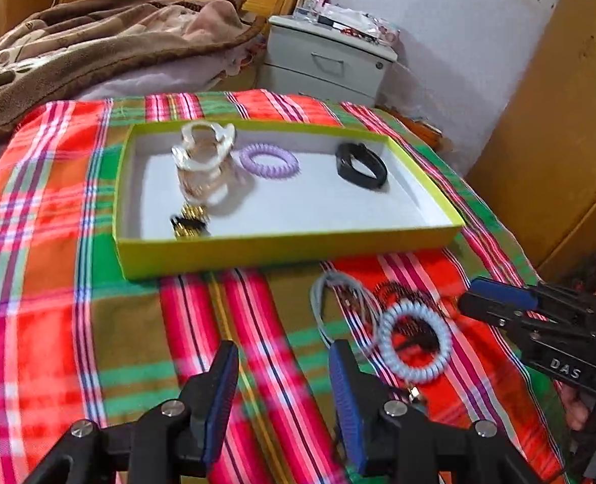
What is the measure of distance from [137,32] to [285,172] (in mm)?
944

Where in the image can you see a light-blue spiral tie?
(414,341)

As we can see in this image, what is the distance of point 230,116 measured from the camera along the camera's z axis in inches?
12.87

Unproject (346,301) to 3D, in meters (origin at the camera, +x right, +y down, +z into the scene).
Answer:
(0.032, 0.039, 0.201)

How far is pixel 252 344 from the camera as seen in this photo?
0.16 meters

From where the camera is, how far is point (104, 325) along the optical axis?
0.465 feet

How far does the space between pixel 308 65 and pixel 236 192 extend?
31.88 inches

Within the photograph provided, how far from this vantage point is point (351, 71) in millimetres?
853

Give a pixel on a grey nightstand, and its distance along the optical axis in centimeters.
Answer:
[328, 58], 83.7 centimeters

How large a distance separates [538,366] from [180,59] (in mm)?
734

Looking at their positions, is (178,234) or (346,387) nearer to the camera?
(346,387)

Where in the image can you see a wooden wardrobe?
(590, 124)

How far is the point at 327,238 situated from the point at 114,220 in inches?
5.16

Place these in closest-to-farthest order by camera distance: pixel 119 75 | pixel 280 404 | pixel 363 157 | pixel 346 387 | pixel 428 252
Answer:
pixel 346 387
pixel 280 404
pixel 428 252
pixel 363 157
pixel 119 75

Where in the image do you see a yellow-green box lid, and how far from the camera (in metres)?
[277,252], 0.195 metres

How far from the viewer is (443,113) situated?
1.25m

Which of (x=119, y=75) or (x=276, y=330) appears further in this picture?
(x=119, y=75)

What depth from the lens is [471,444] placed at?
0.193 ft

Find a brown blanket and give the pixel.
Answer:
[9,63]

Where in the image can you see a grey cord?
[338, 305]

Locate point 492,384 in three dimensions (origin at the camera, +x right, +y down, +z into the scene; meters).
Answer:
(0.151, 0.105, 0.185)

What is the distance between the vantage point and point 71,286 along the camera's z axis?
0.15 meters

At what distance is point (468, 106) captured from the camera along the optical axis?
1192mm
